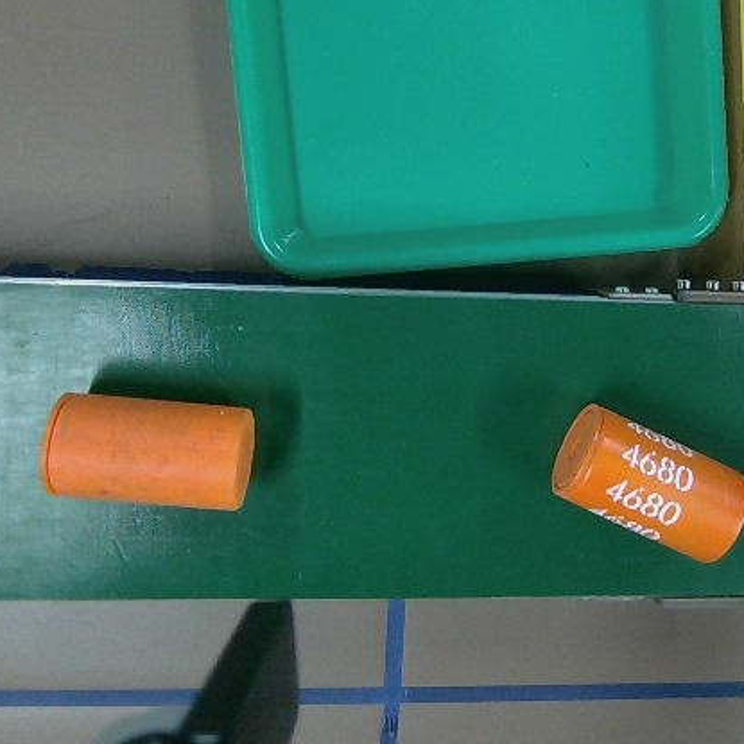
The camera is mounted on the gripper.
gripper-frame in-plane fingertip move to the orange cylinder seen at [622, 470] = right: 5.3 cm, down: 3.9 cm
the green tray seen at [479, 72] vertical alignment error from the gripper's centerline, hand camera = up: 15.5 cm
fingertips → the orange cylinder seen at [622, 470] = 23.1 cm
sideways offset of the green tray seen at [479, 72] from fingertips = left: 1.3 cm
